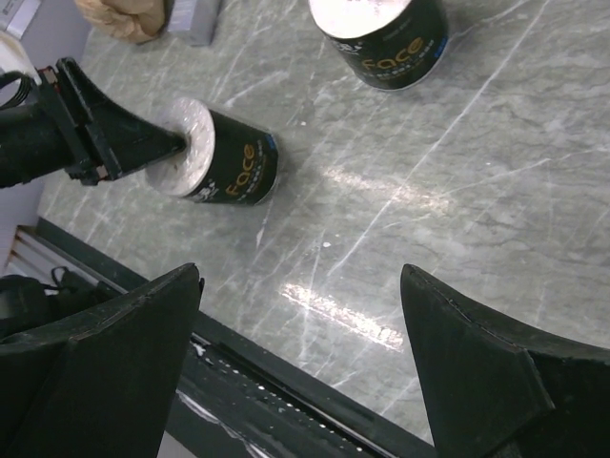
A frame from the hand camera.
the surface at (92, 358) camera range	78 millimeters
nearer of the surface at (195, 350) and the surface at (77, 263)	the surface at (195, 350)
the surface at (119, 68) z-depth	615 millimeters
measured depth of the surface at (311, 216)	410 millimeters
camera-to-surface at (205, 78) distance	515 millimeters
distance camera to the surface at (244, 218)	454 millimeters
